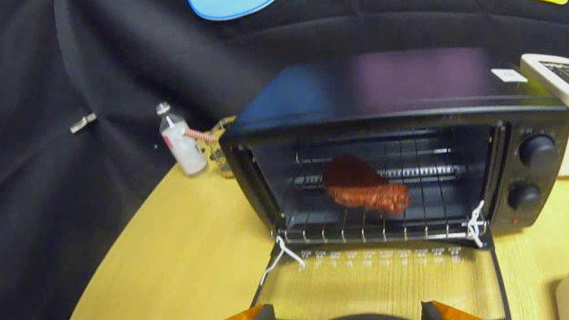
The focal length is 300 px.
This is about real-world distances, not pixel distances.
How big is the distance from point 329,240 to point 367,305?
9.5 cm

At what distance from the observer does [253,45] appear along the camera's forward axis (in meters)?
0.751

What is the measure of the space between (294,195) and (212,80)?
0.596m

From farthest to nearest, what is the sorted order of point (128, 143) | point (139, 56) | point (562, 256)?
1. point (128, 143)
2. point (139, 56)
3. point (562, 256)

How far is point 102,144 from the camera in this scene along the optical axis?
905 mm

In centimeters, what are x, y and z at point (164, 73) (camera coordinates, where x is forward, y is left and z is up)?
(82.8, 37.8, 30.7)

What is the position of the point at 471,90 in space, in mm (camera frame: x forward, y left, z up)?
(218, -160, 76)

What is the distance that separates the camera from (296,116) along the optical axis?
0.262 meters

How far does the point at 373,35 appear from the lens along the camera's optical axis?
0.658m

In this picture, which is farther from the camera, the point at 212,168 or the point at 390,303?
the point at 212,168

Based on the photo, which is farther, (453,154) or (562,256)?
(453,154)

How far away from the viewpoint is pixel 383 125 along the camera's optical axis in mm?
221

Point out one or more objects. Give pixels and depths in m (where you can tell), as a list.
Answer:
- tabletop (172, 277): 0.389 m
- toaster oven (388, 151)
- silvery wire rack (380, 215)

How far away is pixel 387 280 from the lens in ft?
0.886

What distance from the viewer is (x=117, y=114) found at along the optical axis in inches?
35.79

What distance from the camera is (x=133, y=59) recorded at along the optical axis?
804 millimetres

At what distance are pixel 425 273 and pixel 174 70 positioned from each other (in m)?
0.865

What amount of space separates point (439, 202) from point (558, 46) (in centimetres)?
72.0
